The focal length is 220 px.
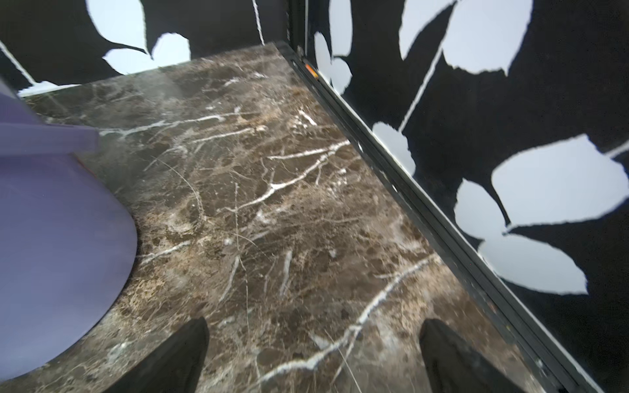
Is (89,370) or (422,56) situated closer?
(89,370)

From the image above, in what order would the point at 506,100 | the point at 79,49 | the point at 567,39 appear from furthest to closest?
the point at 79,49
the point at 506,100
the point at 567,39

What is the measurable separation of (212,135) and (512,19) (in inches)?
13.41

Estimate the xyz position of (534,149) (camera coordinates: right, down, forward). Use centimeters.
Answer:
(20.4, -4.5, 20.1)

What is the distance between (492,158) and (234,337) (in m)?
0.305

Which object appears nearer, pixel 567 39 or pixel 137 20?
pixel 567 39

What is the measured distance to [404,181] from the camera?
0.342 metres

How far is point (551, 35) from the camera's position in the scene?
169mm

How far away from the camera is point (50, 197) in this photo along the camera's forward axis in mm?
136

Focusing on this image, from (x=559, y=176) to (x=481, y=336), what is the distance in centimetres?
14.8

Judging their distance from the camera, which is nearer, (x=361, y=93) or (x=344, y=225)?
(x=344, y=225)

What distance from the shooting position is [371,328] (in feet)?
0.650

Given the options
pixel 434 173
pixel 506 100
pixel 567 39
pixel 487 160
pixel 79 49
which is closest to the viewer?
pixel 567 39

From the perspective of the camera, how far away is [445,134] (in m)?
0.275

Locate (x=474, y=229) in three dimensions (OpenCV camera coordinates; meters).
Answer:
(0.209, 0.033, 0.282)

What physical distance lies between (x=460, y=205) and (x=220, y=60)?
0.464 meters

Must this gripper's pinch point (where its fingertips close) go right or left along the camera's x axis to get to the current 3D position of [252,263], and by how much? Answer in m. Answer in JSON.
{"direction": "left", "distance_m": 0.061}

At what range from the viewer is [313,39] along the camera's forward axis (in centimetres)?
47.3

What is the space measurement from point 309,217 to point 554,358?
0.956 feet

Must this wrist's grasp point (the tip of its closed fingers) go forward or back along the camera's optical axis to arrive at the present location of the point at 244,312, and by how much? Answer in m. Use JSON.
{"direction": "forward", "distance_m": 0.106}

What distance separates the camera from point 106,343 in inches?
7.30

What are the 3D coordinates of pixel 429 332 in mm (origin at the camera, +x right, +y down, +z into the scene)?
(47, 48, 87)

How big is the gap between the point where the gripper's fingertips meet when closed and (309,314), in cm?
11.6

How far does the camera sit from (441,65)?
9.85 inches

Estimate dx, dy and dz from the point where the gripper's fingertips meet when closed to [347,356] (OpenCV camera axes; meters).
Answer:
(0.030, 0.072, 0.092)

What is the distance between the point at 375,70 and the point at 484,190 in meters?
0.222

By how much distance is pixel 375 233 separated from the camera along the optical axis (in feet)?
0.805
